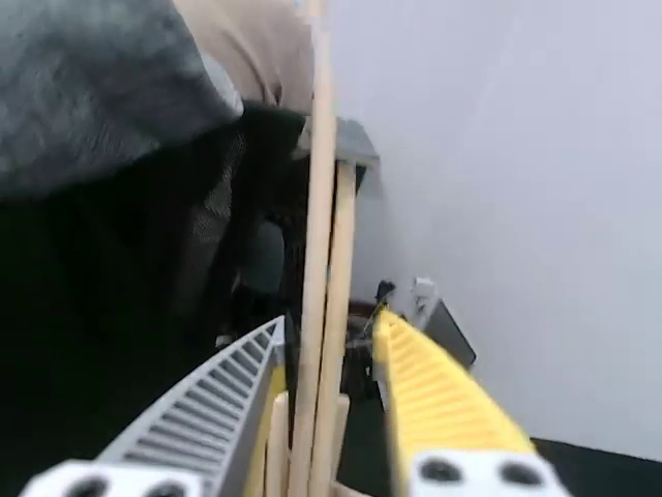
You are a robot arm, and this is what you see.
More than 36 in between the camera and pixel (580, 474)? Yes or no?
no
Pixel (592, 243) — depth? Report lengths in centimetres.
89.0 cm
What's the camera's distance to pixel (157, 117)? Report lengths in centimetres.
29.8 cm
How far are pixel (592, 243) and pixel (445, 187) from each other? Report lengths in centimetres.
58.9 cm
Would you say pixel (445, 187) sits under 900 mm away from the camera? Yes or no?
no
